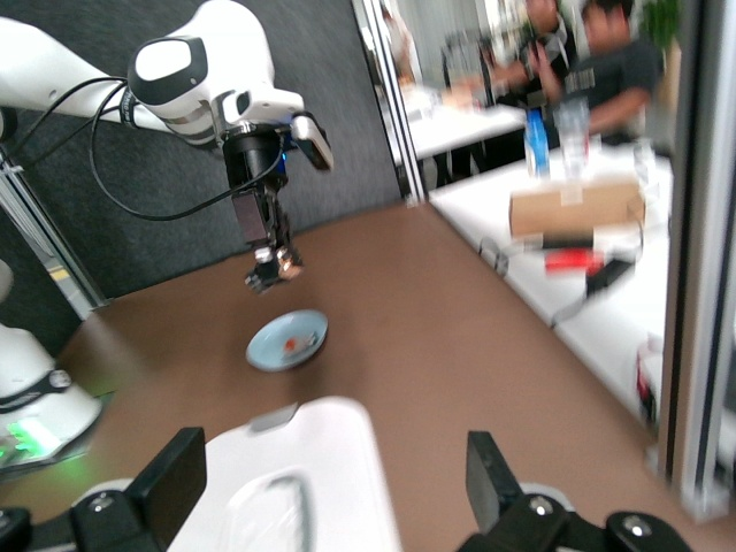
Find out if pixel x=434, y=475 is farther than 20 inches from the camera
Yep
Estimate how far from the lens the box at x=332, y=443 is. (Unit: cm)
50.8 centimetres
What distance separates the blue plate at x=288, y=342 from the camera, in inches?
38.3 inches
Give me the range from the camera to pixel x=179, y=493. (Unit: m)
0.128 metres
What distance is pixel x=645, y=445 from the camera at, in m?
0.570 metres
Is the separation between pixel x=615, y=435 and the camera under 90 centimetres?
Yep
